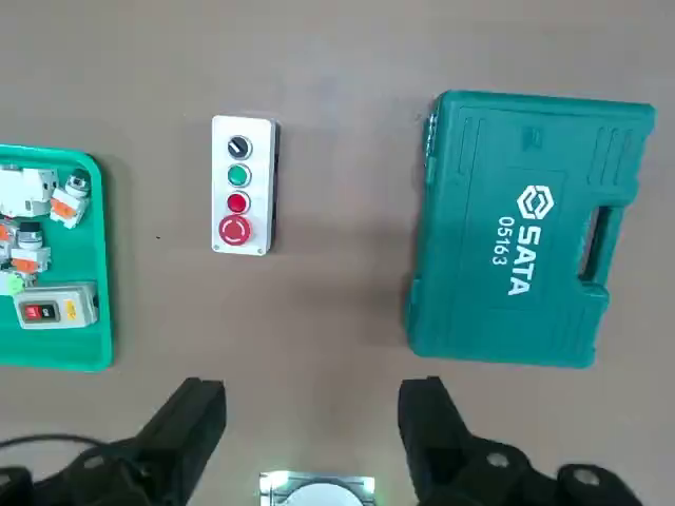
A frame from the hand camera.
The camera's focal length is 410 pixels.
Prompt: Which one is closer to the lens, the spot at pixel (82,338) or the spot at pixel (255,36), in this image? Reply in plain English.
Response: The spot at pixel (255,36) is nearer.

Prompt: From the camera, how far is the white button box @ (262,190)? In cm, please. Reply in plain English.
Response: 50.6 centimetres, roughly.

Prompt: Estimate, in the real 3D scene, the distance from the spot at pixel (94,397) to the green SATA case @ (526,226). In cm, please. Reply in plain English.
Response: Around 71.8 centimetres.

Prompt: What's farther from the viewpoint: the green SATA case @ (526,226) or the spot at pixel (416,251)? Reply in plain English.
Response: The spot at pixel (416,251) is further away.

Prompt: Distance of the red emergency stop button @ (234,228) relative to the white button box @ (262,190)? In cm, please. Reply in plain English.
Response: Roughly 5.8 centimetres in a straight line.

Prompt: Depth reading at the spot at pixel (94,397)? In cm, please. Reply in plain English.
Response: Its depth is about 67.5 centimetres.

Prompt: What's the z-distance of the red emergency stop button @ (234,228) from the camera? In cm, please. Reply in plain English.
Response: It's 50.8 centimetres away.

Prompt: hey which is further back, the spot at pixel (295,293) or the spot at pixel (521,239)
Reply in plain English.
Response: The spot at pixel (295,293), it's more distant.

